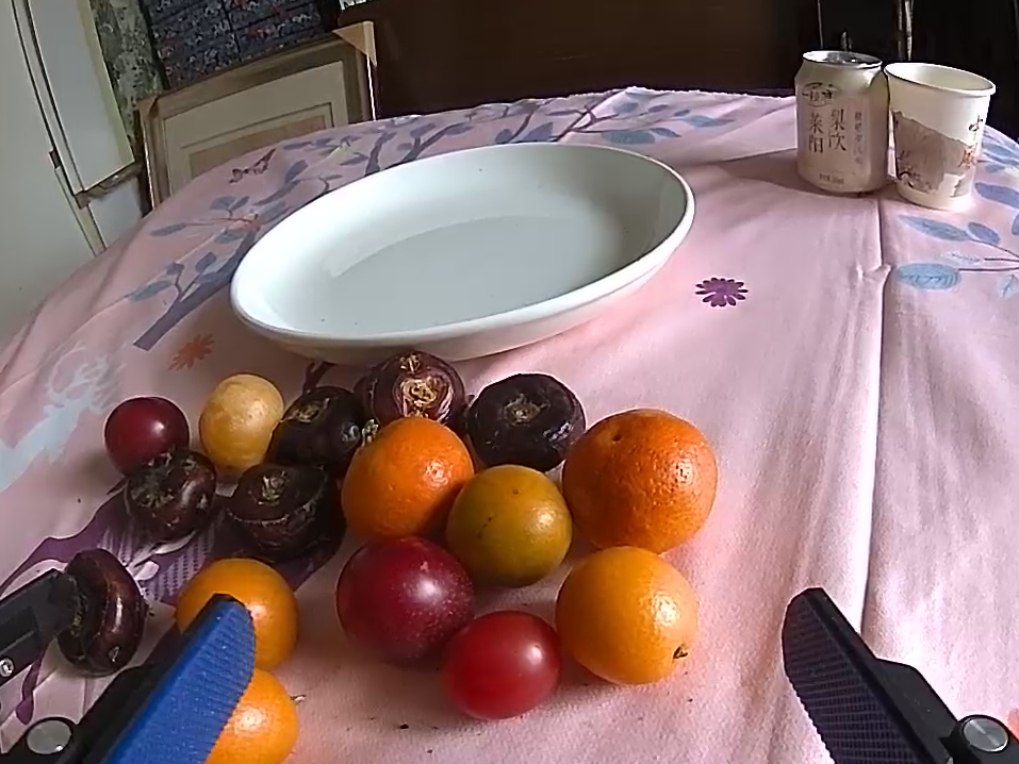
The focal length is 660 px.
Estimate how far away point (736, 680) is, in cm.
15.7
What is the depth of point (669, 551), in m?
0.199
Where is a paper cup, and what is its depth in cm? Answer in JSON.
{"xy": [937, 134], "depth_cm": 30.7}
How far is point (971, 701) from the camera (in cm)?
13.2
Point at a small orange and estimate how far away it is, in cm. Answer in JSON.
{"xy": [246, 731], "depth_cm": 14.5}
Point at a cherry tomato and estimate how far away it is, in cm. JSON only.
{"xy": [500, 664], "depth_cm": 15.4}
